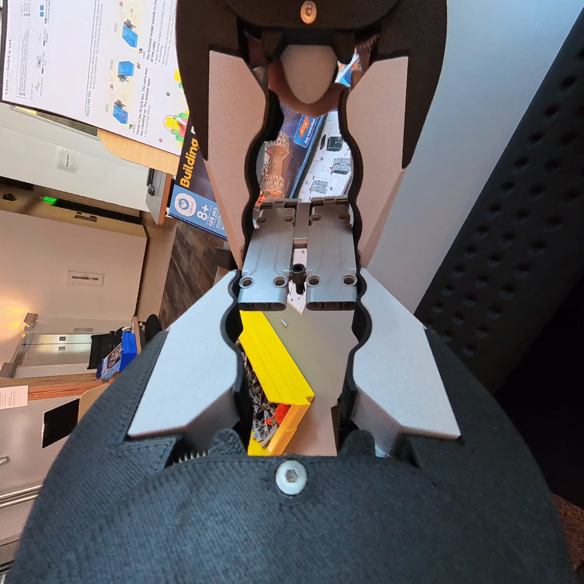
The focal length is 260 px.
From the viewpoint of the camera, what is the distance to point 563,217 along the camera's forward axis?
0.209 m

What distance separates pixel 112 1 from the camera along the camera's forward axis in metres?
0.473

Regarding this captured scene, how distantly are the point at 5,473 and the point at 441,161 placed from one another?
803.7 cm

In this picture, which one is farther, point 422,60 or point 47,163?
point 47,163

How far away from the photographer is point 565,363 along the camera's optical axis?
0.960 ft

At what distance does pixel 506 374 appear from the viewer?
0.242 metres

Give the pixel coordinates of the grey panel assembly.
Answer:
(297, 252)

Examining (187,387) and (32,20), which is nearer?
(187,387)

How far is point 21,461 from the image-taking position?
5.075m

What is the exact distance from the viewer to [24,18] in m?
0.494

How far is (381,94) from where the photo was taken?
107 millimetres

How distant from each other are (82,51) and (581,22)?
0.705m

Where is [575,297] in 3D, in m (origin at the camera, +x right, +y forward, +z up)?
(0.314, 0.282, -0.006)

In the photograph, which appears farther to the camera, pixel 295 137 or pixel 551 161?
pixel 295 137

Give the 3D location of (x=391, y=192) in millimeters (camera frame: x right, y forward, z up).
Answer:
(48, 125, 48)

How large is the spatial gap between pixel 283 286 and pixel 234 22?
103 mm

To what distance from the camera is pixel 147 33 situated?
495 mm

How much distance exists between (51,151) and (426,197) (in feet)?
15.897
